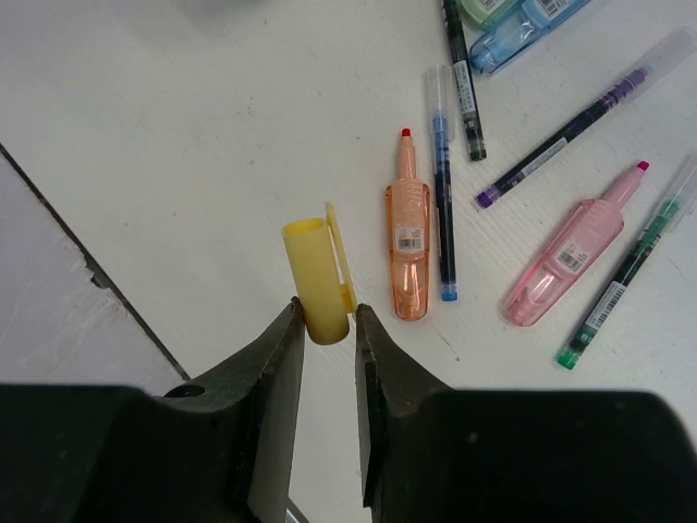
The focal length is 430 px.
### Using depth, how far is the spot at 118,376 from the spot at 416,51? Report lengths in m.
0.303 m

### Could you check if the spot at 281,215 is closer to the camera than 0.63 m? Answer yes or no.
yes

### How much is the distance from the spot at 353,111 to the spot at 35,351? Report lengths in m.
0.295 m

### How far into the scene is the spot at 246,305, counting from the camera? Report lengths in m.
0.291 m

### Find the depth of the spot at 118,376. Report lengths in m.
0.310 m

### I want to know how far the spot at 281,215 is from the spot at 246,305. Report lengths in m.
0.066 m

